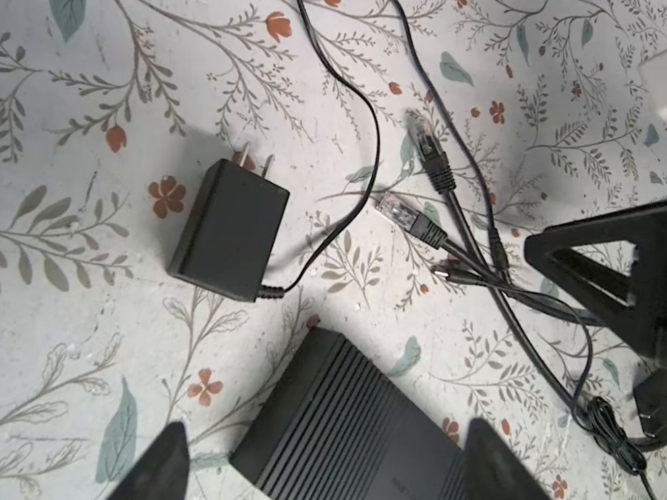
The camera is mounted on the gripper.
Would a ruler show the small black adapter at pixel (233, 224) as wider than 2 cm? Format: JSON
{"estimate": true}
